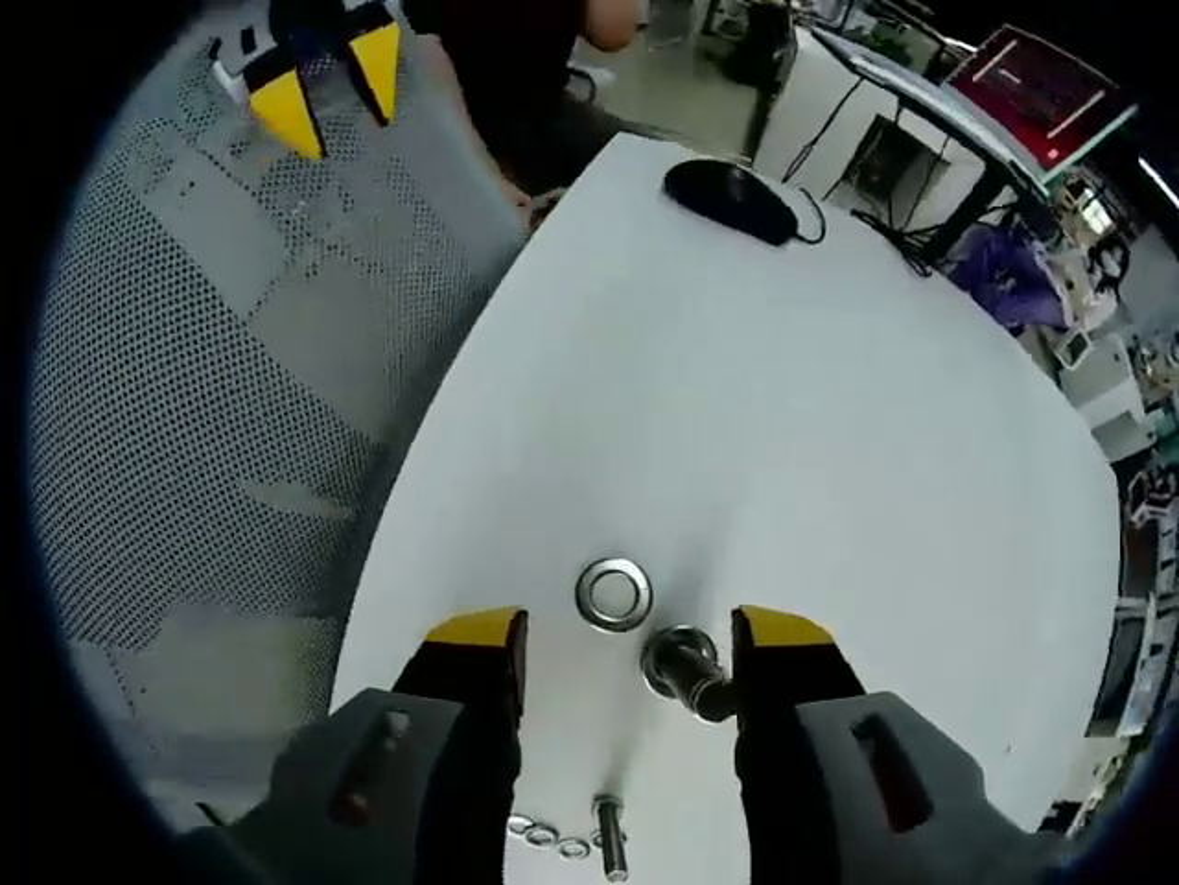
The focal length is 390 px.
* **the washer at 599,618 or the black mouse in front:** the washer
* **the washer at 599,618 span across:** 3.8 cm
